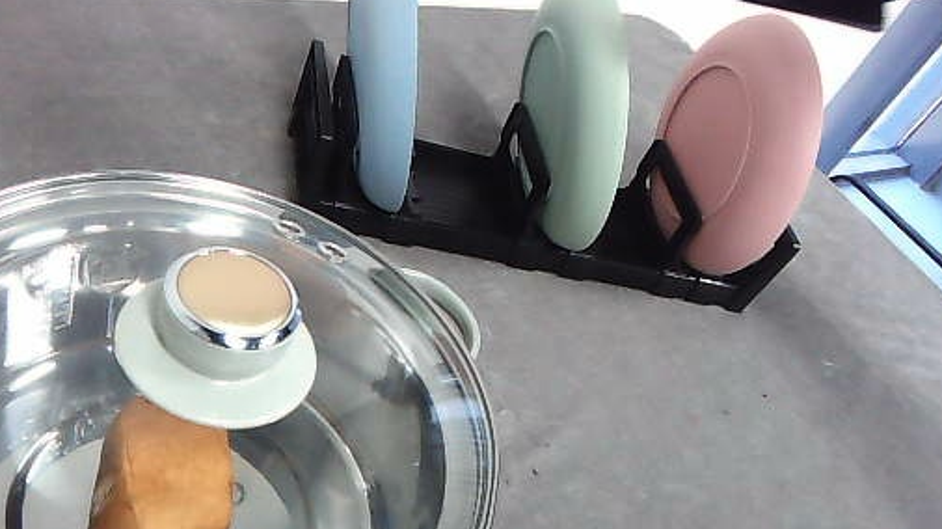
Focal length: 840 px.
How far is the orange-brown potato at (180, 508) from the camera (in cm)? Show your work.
Physical span: about 5.5 cm
Opposite edges: (96, 491), (229, 518)
Span in the image = sqrt((229 - 96)^2 + (518 - 491)^2) = 136 px
Depth = focal length * physical span / span in the image = 840 * 5.5 / 136 = 34.0 cm
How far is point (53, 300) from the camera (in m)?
0.377
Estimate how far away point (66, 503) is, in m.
0.388
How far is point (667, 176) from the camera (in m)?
0.714
